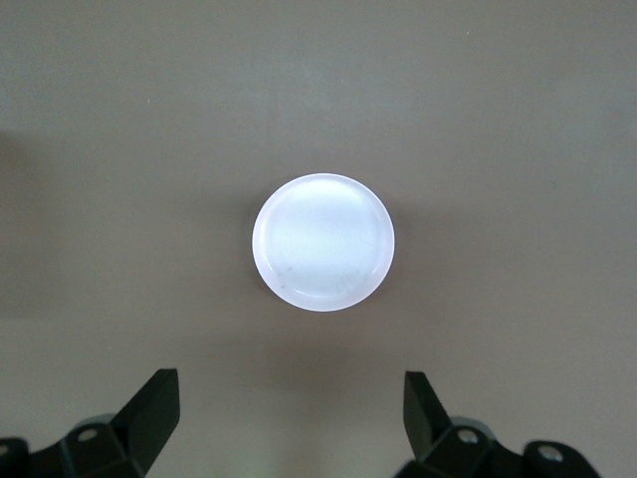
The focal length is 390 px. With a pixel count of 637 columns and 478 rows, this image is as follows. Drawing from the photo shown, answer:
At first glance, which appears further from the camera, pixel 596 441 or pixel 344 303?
pixel 596 441

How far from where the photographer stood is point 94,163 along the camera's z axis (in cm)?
48.9

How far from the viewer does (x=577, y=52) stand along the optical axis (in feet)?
1.518

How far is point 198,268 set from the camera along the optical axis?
20.60 inches

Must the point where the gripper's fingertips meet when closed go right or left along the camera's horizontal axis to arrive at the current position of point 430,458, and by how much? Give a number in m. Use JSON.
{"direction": "right", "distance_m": 0.038}

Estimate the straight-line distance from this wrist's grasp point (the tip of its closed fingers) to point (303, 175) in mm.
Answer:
361

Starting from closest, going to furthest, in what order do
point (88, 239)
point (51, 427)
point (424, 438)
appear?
point (424, 438) < point (88, 239) < point (51, 427)

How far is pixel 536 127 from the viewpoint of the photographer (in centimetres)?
48.3

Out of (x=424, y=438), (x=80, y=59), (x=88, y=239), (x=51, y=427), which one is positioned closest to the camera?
(x=424, y=438)

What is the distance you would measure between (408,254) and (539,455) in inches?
16.97

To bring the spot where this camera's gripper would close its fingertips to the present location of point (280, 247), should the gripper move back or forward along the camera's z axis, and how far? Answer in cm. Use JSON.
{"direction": "forward", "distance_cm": 34.7}

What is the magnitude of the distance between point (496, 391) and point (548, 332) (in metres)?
0.117

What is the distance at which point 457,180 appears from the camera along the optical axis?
1.636 ft

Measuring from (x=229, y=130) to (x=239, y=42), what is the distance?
0.104 metres

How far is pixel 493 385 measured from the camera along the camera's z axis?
569 mm

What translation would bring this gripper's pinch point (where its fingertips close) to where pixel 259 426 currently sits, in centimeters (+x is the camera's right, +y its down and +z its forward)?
(-8.3, 22.3, 41.9)

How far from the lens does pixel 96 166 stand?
1.607 feet

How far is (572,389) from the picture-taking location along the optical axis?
57.2cm

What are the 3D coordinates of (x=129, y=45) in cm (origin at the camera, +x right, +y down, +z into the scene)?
(-22.9, -23.4, 45.7)

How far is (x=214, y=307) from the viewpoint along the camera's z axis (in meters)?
0.536

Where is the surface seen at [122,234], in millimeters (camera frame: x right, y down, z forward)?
(-264, -8, 511)

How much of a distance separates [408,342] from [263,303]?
0.214 m

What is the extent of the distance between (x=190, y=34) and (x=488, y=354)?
1.906ft

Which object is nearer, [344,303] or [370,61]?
[370,61]

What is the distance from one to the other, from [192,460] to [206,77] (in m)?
0.561

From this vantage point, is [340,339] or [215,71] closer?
[215,71]

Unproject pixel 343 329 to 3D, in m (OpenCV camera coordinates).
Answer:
(0.032, 0.125, 0.546)
